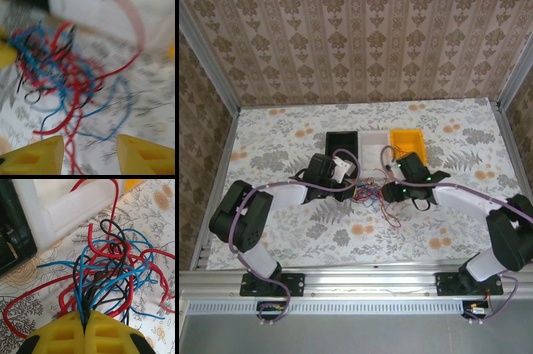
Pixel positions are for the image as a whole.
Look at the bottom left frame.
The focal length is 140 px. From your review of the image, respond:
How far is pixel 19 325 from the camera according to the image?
0.358 ft

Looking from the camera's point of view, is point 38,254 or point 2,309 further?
point 38,254

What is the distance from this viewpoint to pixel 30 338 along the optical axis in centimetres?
6.1

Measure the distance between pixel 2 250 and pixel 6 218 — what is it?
0.063 feet

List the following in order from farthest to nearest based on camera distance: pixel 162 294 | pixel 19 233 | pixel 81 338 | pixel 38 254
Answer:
pixel 162 294 → pixel 38 254 → pixel 19 233 → pixel 81 338

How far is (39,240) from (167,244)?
0.21 meters

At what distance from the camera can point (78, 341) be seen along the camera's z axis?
5.9 cm

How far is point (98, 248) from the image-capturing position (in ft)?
0.54

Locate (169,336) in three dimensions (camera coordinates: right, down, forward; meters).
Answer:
(0.103, 0.087, 0.179)

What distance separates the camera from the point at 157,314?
0.589 ft

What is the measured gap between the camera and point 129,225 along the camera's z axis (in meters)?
0.20

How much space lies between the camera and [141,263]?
190 mm

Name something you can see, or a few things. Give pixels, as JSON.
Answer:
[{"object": "cables", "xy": [113, 270]}]

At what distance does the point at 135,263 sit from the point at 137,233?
0.156 ft

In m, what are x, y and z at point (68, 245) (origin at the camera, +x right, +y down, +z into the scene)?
(-0.020, -0.022, 0.147)

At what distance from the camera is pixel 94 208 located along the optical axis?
131 millimetres

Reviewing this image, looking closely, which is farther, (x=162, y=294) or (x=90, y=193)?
(x=162, y=294)
